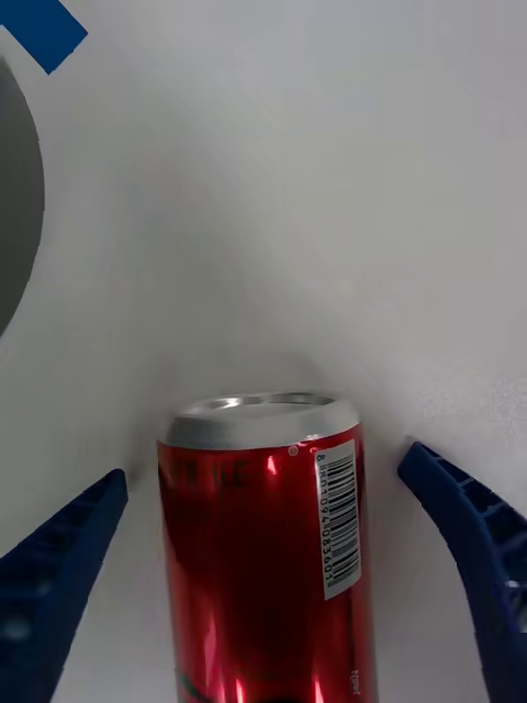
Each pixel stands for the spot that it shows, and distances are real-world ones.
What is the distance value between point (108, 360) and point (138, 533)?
0.193 feet

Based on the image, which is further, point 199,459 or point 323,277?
point 323,277

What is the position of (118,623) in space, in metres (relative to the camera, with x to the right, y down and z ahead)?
(-0.049, 0.092, 0.145)

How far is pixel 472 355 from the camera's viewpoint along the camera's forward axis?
13.4 centimetres

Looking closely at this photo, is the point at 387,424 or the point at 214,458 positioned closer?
the point at 214,458

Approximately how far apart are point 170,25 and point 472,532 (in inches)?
6.86

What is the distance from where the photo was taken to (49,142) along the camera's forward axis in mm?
143

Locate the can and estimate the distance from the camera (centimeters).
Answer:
[265,548], 8.9 centimeters

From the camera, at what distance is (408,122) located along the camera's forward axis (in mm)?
134

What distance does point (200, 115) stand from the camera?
0.14 metres

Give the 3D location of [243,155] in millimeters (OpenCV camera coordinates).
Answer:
(-6, -63, 138)

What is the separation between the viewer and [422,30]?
13.3cm

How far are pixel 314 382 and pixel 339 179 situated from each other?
6.5cm

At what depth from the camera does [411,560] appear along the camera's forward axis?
5.40 inches

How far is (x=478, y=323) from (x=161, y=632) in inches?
5.72

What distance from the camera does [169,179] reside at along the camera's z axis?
0.460 ft

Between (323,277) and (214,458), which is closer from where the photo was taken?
(214,458)

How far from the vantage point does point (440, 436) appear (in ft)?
0.44
